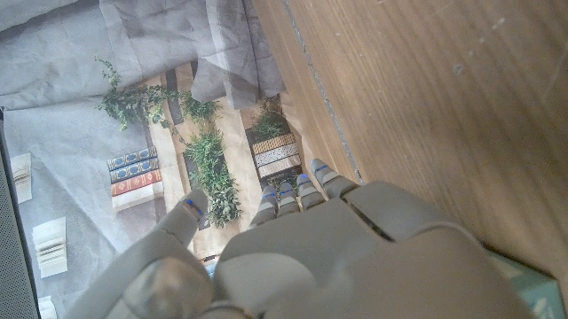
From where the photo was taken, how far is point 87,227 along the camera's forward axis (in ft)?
1.740

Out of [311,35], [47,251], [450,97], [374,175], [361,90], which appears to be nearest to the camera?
[450,97]

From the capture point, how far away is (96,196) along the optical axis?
543 millimetres

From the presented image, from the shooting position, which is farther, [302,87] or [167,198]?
[167,198]

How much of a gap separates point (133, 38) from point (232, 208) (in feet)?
1.891

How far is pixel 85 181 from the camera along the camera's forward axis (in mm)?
552

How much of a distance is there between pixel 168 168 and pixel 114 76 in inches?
13.65

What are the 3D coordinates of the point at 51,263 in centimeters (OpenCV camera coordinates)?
(-59.3, 23.8, 51.7)

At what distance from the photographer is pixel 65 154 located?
1.864ft

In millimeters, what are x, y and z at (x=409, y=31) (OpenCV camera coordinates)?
(80, -75, 122)

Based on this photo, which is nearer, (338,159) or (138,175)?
(338,159)

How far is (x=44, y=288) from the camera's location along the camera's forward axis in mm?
514

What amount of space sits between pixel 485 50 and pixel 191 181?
22.48 inches

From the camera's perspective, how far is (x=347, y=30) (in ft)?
0.601

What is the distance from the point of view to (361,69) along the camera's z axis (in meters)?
0.184

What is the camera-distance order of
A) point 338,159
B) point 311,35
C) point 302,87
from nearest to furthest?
point 311,35 < point 338,159 < point 302,87

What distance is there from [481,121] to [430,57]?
4.2 centimetres

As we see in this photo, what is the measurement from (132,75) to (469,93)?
2.601ft

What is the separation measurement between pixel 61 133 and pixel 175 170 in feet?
1.183

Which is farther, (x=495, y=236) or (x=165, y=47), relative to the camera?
(x=165, y=47)

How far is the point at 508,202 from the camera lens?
103 millimetres

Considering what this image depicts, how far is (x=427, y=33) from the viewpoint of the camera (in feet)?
0.366

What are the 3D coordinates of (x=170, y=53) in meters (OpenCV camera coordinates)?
(-0.338, -0.316, 0.618)
